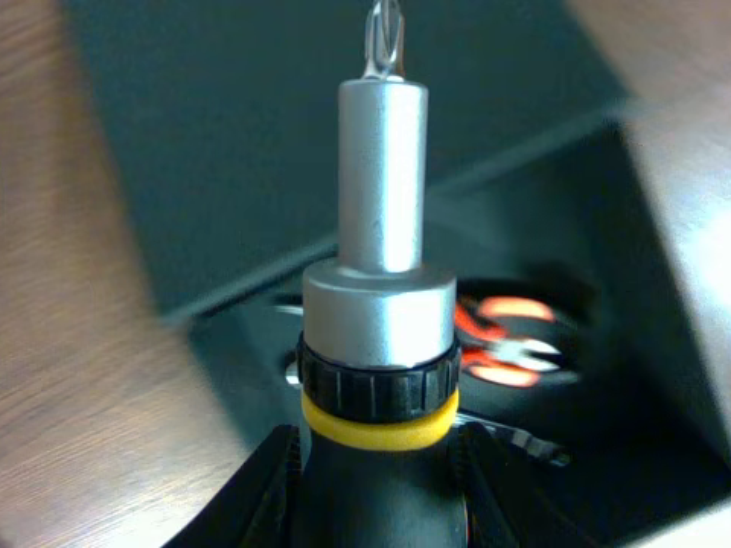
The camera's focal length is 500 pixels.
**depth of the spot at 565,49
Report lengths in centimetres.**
18.7 cm.

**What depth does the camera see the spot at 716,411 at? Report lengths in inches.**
I'd say 8.3 in.

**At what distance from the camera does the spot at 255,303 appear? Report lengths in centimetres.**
About 27.2 cm.

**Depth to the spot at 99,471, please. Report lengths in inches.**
Roughly 11.4 in.

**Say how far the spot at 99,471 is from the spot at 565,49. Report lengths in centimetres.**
approx 32.3 cm

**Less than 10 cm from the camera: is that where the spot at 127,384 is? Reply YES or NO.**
NO

